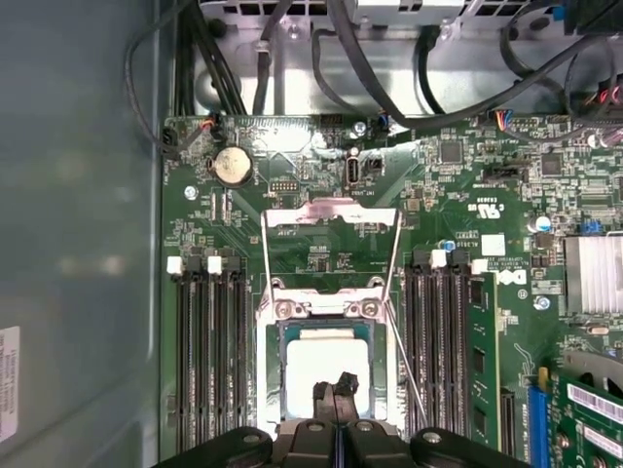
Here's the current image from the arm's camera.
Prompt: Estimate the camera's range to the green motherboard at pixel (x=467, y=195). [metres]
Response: Roughly 0.218 m.

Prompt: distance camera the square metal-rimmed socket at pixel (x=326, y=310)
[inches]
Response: Roughly 8.2 in.

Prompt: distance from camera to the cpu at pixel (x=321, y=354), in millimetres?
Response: Roughly 203 mm.

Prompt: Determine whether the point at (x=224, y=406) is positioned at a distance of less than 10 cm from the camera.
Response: No.

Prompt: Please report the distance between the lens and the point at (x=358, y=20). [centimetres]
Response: Roughly 14.8 cm.

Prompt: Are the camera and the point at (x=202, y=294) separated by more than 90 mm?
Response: Yes.

